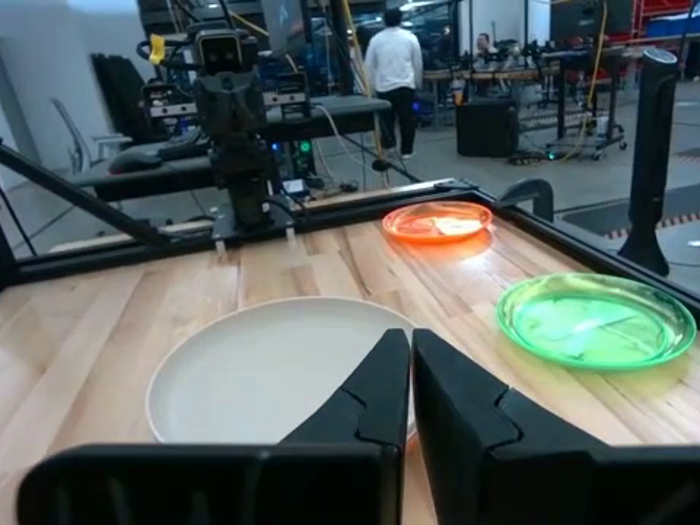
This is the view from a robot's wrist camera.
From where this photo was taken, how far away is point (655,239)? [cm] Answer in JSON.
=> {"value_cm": 203}
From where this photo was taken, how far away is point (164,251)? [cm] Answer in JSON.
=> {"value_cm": 72}
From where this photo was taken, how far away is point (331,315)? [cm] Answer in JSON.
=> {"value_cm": 42}
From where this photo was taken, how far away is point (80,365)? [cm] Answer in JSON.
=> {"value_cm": 46}
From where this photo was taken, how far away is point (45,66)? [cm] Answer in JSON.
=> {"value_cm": 468}
